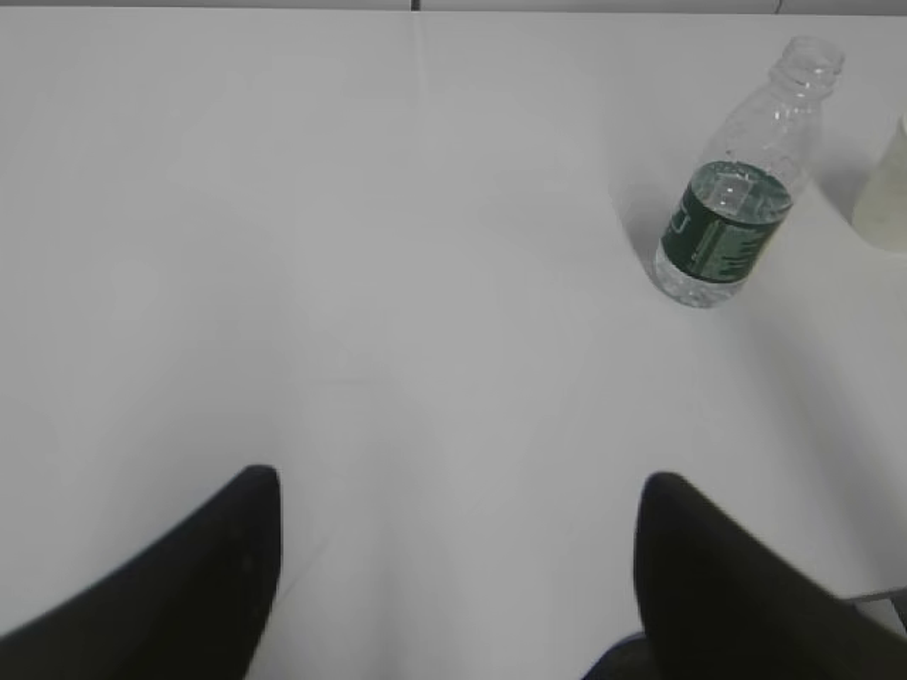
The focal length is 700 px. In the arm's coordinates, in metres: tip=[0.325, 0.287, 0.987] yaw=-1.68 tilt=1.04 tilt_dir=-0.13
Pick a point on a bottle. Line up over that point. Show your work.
Bottle: at (740, 183)
Spot straight below the gripper: below the picture
Offset right in the picture ~ 0.168 m
Offset up in the picture ~ 0.265 m
Picture right, in the arm's axes = (cos(yaw), sin(yaw)) = (cos(-1.68), sin(-1.68)) = (-0.109, -0.994)
Picture up, in the arm's axes = (-sin(yaw), cos(yaw)) = (0.994, -0.109)
Move = offset right * picture right + offset up * picture up = 0.168 * (-0.109, -0.994) + 0.265 * (0.994, -0.109) = (0.245, -0.196) m
Target = tip + move = (0.325, 0.287) + (0.245, -0.196) = (0.570, 0.091) m
Distance to move = sqrt(0.245**2 + (-0.196)**2) = 0.314 m
Lined up to begin with (within 0.02 m)? 0.314 >= 0.02, so no
